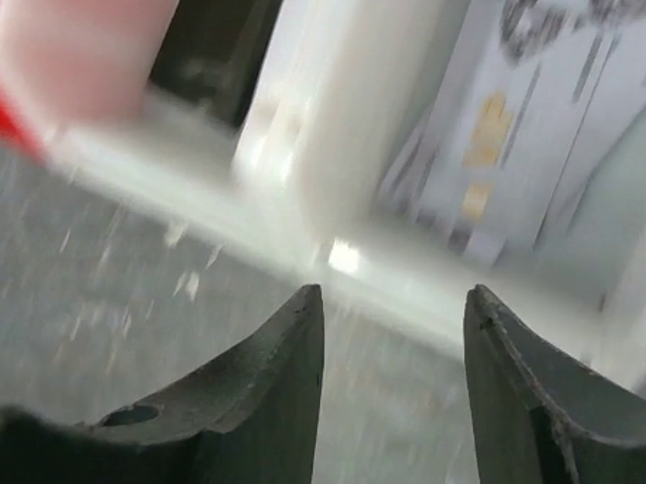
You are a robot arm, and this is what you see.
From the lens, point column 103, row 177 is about 0.263 metres away.
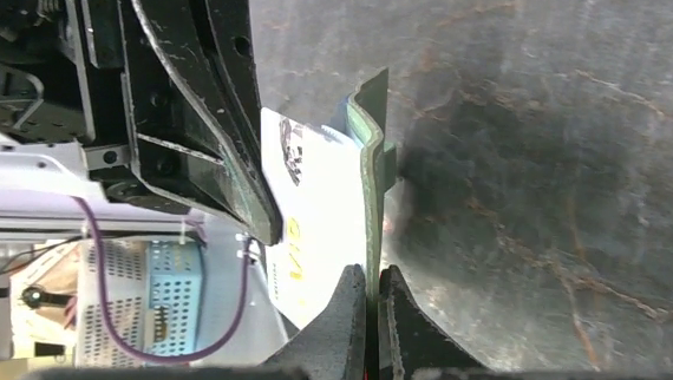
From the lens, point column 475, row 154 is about 0.219 metres away.
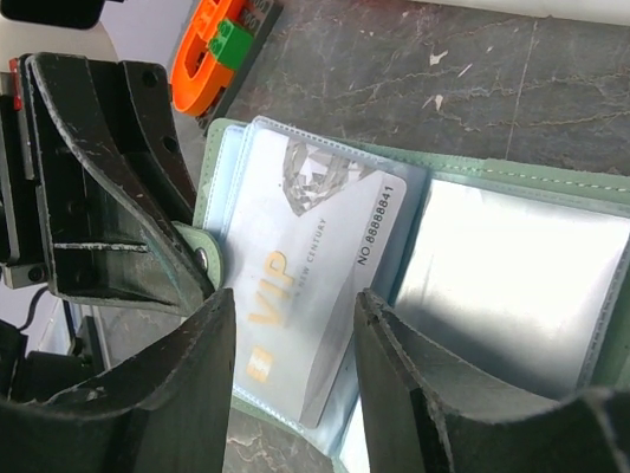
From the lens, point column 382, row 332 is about 0.107 metres away.
